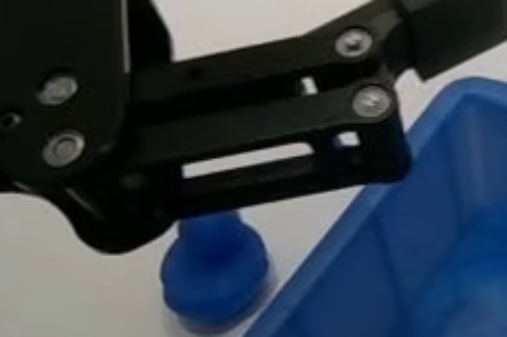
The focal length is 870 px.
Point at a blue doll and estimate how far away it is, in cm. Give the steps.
Pixel: (217, 272)
Endpoints: (162, 282), (269, 267)
Size in pixels = √((269 − 162)² + (282 − 267)²) = 108 px
Real size ≈ 4.5 cm
Depth = focal length × real size / size in pixels = 870 × 4.5 / 108 = 36.2 cm
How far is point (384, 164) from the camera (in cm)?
12.5
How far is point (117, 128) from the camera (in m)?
0.118
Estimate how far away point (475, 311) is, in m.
0.348
